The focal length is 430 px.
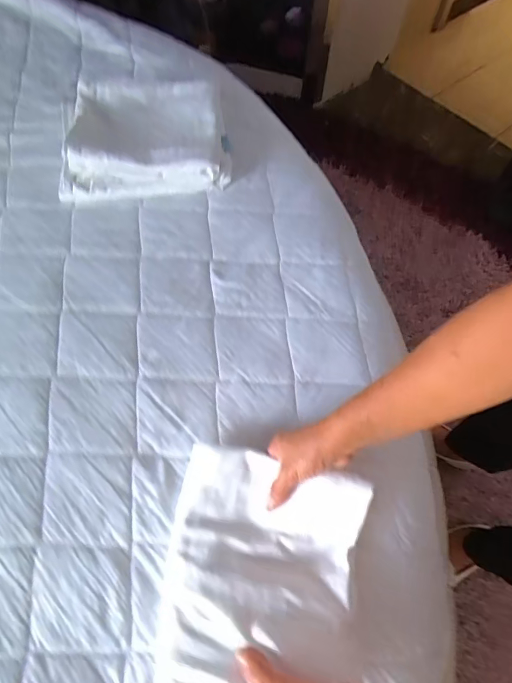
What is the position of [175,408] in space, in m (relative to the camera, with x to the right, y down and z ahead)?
(-0.105, 0.087, 0.558)

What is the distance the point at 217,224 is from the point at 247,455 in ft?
1.259

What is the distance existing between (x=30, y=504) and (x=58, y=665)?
0.166 metres

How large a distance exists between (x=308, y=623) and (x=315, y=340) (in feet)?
1.112

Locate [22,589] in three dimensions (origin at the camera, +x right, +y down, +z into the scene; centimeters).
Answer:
(-25.3, 26.9, 46.4)

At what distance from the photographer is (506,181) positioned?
1.330 metres

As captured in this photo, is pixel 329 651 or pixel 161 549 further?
pixel 161 549

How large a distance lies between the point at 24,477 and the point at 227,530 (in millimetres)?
252

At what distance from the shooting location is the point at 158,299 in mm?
622

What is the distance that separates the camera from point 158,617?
45.7 cm

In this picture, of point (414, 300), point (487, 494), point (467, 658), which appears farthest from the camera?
point (414, 300)

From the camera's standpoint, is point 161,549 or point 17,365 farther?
point 17,365

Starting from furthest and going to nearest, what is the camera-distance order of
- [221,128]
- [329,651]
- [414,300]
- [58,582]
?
1. [414,300]
2. [221,128]
3. [58,582]
4. [329,651]

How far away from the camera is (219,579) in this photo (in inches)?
17.67

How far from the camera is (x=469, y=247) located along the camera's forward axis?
1.336 m

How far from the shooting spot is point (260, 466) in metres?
0.492

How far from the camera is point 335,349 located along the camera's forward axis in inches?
23.73

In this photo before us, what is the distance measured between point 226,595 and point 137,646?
112 mm

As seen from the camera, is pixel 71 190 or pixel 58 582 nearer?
pixel 58 582

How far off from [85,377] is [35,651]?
0.299 metres

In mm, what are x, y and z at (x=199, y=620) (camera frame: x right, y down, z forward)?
(-57, 283, 434)

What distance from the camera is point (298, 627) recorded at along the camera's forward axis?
1.410 ft

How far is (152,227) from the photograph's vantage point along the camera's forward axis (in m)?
0.674
